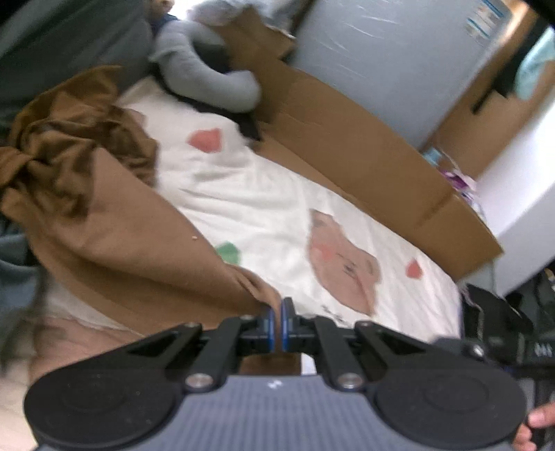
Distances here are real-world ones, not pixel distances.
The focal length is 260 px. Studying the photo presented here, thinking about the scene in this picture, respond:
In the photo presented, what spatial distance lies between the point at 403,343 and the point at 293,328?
1.80 inches

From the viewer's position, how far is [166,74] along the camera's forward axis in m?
0.419

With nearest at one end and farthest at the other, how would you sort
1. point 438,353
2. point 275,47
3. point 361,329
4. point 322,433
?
point 322,433
point 438,353
point 361,329
point 275,47

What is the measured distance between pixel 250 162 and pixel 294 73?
0.980 ft

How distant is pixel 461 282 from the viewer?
615mm

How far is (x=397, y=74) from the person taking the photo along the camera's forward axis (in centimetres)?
47.0

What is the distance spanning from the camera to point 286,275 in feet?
1.258

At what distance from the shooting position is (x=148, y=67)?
0.415 m

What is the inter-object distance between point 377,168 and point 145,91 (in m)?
0.578

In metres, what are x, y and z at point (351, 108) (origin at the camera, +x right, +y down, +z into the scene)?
(0.183, -0.339, 0.545)

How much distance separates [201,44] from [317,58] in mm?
301

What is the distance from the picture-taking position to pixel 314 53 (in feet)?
1.685

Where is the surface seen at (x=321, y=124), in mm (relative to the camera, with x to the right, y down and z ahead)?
(116, -316, 604)

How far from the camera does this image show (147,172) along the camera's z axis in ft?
1.131

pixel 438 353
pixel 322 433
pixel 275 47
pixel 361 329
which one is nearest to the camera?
pixel 322 433

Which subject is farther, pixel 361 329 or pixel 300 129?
pixel 300 129

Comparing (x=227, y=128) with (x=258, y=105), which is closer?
(x=227, y=128)

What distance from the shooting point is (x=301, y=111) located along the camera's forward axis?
610 mm

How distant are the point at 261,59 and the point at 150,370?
0.722 metres

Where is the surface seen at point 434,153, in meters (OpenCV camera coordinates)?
(0.419, -0.250, 0.560)

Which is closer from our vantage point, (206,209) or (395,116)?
(206,209)

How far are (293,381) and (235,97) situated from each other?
1.827 ft

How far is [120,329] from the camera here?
0.250 m
